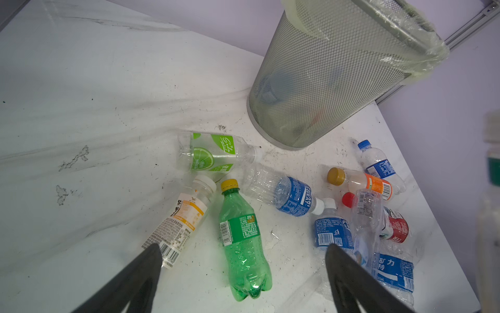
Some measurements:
More than 4.3 centimeters wide: is that true of the green soda bottle at x=250, y=279?
(1) No
(2) Yes
(2) Yes
How far back from the lens is the blue label at x=394, y=274?
(1) 57 centimeters
(2) 33 centimeters
(2) 33 centimeters
At what distance from the camera does the green soda bottle at x=250, y=279 appear?
(1) 24 centimeters
(2) 14 centimeters
(1) 24 centimeters
The blue label at x=394, y=274 to the green soda bottle at x=250, y=279, how far?
(1) 45 centimeters
(2) 70 centimeters
(3) 29 centimeters
(4) 19 centimeters
(3) 29 centimeters
